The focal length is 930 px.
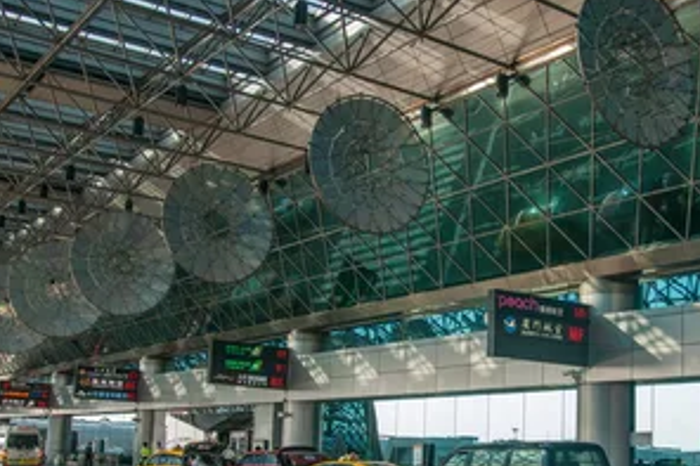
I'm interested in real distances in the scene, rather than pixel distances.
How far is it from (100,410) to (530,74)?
153 feet

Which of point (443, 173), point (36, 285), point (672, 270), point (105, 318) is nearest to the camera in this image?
point (672, 270)

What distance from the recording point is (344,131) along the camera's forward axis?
984 inches

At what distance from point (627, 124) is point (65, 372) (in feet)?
199

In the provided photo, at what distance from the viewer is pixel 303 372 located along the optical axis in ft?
134

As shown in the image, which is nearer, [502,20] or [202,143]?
[502,20]

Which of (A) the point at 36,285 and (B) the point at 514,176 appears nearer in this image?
(B) the point at 514,176

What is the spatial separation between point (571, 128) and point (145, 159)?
73.4 ft

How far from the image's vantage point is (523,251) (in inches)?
1188

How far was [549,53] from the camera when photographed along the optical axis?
28307 mm

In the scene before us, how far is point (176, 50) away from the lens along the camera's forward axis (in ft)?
91.8

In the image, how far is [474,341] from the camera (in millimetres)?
31661

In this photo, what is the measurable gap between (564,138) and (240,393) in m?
23.4

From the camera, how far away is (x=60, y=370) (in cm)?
7378

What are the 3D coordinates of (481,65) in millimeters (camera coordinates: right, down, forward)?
(4305, -5426, 30519)

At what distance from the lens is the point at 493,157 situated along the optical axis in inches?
1220

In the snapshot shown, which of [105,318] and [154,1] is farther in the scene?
[105,318]

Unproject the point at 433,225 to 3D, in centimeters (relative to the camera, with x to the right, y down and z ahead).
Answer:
(306, -25, 3368)

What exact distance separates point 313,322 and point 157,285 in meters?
6.64

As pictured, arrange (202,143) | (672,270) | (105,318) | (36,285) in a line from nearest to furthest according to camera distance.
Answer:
(672,270) < (202,143) < (36,285) < (105,318)

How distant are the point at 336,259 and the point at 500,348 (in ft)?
51.9

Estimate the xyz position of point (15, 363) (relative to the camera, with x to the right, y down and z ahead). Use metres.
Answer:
(-27.05, 10.88, 80.56)

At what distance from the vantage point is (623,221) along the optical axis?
2675 centimetres
